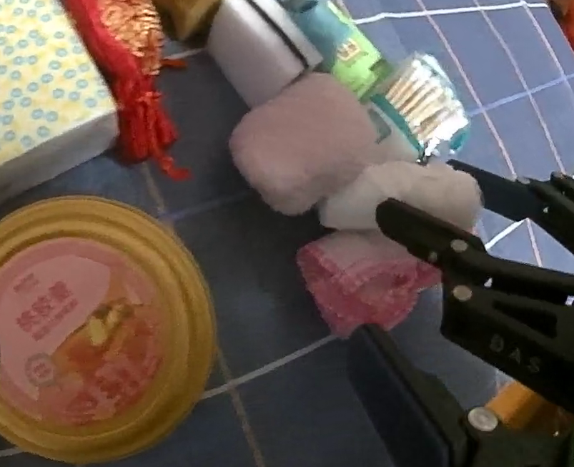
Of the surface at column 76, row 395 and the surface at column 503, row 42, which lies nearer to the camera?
The surface at column 76, row 395.
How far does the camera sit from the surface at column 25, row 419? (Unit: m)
0.136 m.
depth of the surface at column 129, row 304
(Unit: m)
0.159 m.
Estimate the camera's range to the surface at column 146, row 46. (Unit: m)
0.191 m.
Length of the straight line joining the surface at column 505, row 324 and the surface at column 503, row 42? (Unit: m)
0.350 m.
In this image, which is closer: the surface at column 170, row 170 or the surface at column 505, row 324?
The surface at column 505, row 324.
